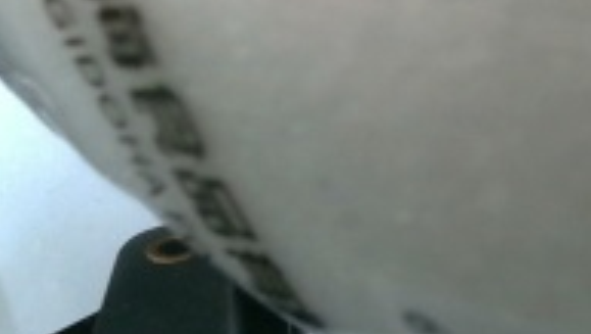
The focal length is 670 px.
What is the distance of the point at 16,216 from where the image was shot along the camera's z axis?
301mm

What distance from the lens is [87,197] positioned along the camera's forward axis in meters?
0.291

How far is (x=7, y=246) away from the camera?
291mm

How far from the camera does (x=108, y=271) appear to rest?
0.259m

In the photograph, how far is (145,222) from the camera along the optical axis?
0.268 metres

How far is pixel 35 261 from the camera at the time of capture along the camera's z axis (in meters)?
0.278

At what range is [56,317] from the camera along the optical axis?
0.255 m
